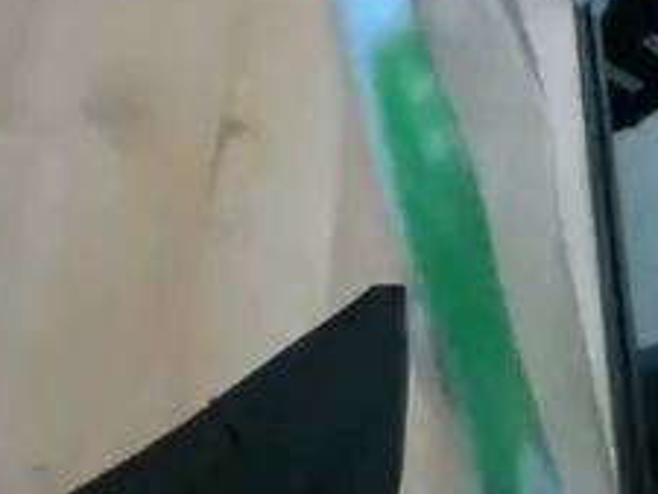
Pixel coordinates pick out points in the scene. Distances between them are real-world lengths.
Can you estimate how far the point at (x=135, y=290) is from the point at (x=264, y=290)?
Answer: Best guess: 4.2 centimeters.
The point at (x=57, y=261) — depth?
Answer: Around 27.6 centimeters.
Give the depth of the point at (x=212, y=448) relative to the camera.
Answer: 7.3 centimeters, roughly.
